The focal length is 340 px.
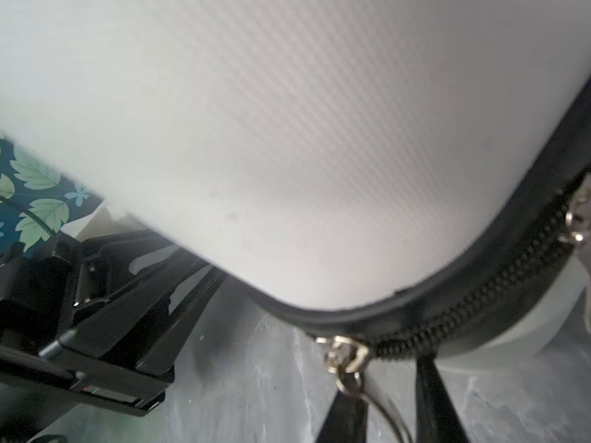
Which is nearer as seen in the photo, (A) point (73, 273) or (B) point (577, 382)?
(B) point (577, 382)

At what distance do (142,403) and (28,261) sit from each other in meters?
0.104

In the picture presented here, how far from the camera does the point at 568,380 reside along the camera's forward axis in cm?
12.8

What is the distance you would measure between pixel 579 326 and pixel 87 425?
1.200 feet

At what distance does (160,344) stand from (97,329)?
0.031 metres

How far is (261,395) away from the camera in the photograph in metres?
0.238

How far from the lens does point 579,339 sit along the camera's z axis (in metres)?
0.130

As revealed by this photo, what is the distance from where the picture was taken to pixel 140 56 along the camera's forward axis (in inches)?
1.90

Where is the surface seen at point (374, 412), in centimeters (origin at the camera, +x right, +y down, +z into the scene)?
(4.3, 9.3, 18.2)

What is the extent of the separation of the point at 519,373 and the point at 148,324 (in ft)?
0.670

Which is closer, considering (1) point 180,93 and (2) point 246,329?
(1) point 180,93

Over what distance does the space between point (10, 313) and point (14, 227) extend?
47.3cm

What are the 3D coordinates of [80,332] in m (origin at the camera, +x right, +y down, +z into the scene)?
(-0.104, 0.051, 0.217)

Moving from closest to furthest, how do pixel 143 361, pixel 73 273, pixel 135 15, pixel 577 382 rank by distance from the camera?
pixel 135 15 < pixel 577 382 < pixel 143 361 < pixel 73 273

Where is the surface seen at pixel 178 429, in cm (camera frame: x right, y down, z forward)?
(-7.1, 12.9, 27.2)

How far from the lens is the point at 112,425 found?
12.63 inches

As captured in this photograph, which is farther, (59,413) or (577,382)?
(59,413)

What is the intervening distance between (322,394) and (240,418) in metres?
0.062

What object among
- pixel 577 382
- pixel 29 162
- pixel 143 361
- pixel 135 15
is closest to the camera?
pixel 135 15

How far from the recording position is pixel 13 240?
628mm

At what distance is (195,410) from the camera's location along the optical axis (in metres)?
0.270

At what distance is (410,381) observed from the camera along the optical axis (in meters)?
0.175

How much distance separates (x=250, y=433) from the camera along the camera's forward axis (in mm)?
230
